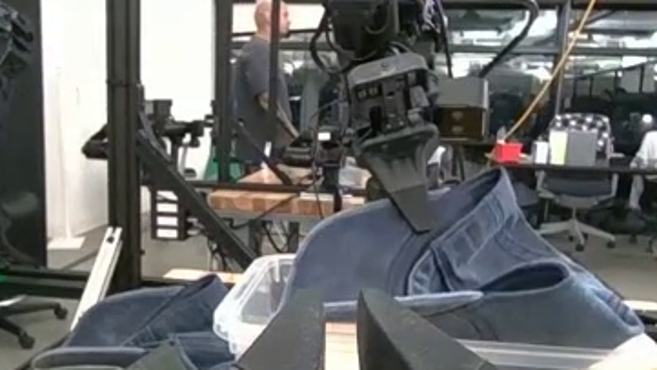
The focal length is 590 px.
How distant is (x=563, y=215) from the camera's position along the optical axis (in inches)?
183.66

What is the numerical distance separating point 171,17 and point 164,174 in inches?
128.67

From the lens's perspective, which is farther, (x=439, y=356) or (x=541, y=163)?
(x=541, y=163)

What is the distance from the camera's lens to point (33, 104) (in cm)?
310.2

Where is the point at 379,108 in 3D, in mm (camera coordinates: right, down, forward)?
(37, -56, 442)

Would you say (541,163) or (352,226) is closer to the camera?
(352,226)

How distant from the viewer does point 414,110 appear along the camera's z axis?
1.468ft

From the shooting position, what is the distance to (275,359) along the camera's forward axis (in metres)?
0.074

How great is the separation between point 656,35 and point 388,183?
4.583 metres

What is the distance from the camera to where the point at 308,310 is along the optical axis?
92 mm

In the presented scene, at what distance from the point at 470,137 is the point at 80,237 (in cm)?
348.7

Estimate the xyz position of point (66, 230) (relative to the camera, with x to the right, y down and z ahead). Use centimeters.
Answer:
(-157.7, 27.3, 345.1)

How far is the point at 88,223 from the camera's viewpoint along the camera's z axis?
3.594 metres

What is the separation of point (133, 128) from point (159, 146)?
0.145ft

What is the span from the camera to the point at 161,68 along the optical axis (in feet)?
12.373

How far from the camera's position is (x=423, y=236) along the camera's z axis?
0.439m

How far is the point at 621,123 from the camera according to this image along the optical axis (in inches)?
173.10

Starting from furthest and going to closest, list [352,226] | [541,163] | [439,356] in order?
[541,163] > [352,226] > [439,356]

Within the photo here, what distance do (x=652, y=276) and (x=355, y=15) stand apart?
14.592ft

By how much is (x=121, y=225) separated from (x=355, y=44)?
1.499 feet

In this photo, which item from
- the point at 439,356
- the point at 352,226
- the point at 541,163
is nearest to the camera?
the point at 439,356

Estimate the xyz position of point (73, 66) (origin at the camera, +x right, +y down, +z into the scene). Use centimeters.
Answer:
(-151.7, -70.2, 346.8)

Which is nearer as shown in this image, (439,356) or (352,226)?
(439,356)
